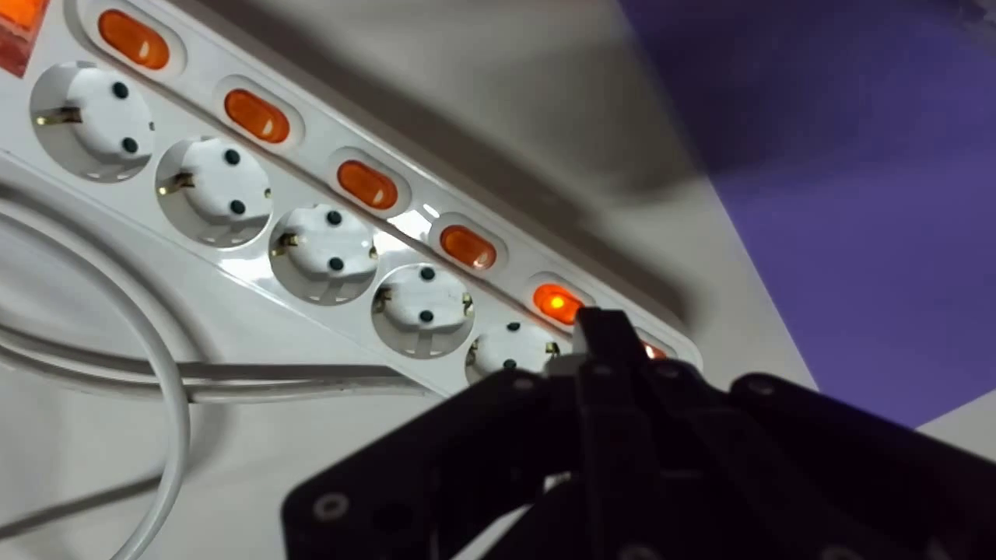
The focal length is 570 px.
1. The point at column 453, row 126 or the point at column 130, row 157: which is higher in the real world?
point at column 130, row 157
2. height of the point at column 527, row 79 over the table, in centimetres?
0.0
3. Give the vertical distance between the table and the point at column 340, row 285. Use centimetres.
2.6
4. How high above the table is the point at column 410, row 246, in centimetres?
3.6
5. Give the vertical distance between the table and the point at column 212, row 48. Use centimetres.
3.3
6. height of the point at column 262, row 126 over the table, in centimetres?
3.6
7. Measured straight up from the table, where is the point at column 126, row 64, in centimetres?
3.4
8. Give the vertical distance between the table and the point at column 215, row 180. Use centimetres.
2.1
